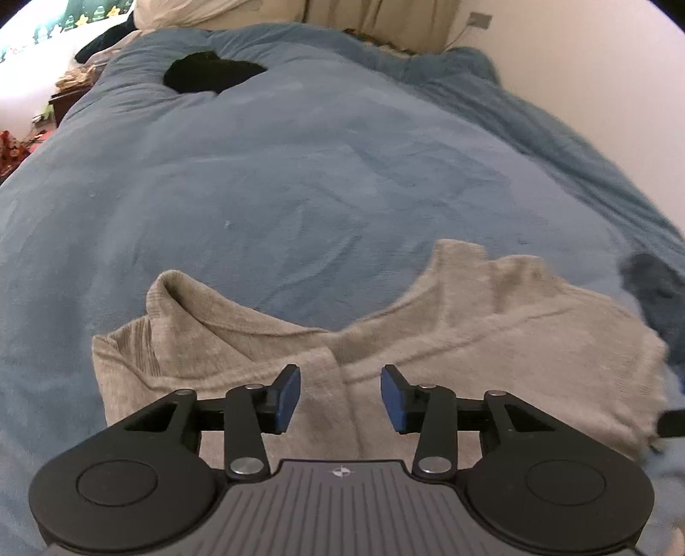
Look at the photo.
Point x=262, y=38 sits 81.6 centimeters from the camera.
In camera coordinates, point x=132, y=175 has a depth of 29.9 centimeters.
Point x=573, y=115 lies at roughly 74.3 centimeters from the camera.
